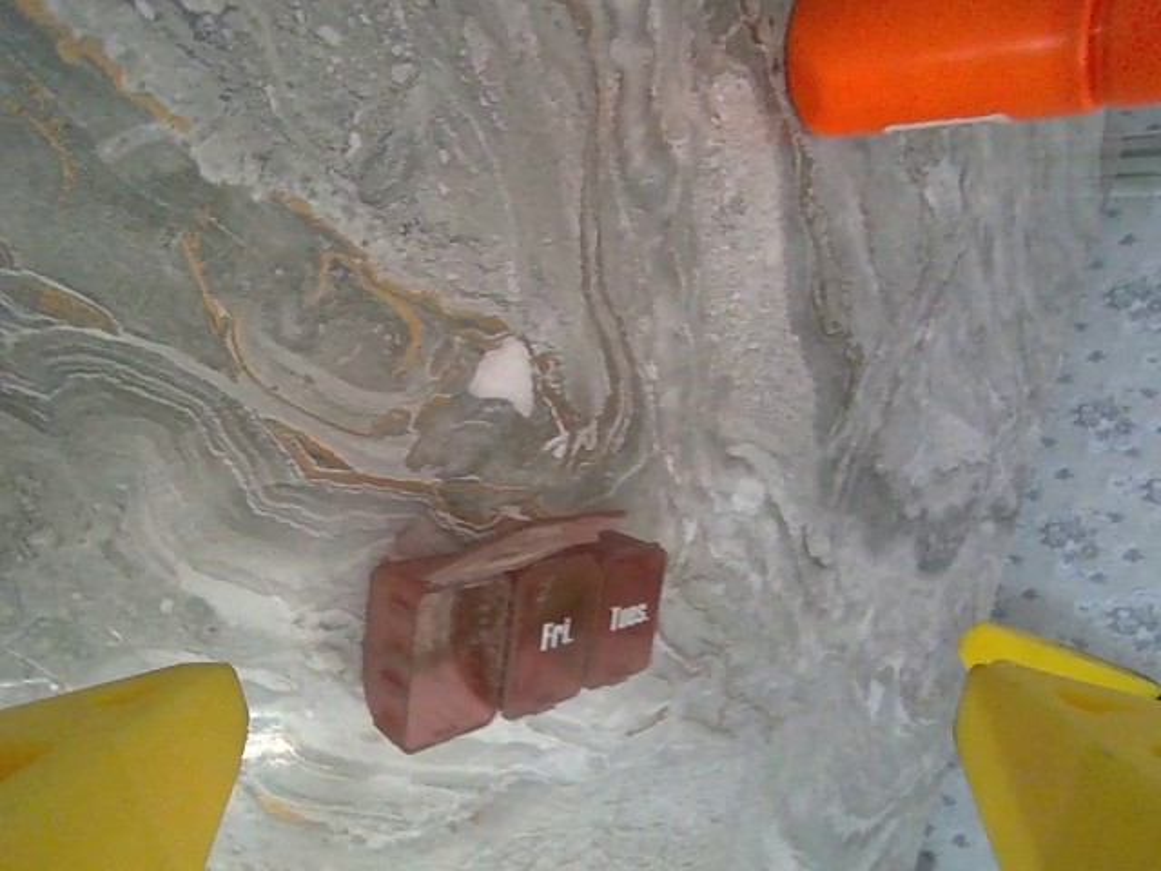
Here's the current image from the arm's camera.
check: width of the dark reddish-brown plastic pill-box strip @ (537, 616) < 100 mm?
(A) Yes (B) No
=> A
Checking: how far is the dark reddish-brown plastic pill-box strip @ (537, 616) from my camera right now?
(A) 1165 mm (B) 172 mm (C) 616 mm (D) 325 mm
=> B
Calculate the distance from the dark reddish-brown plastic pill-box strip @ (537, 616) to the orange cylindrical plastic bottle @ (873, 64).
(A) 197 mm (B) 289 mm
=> A
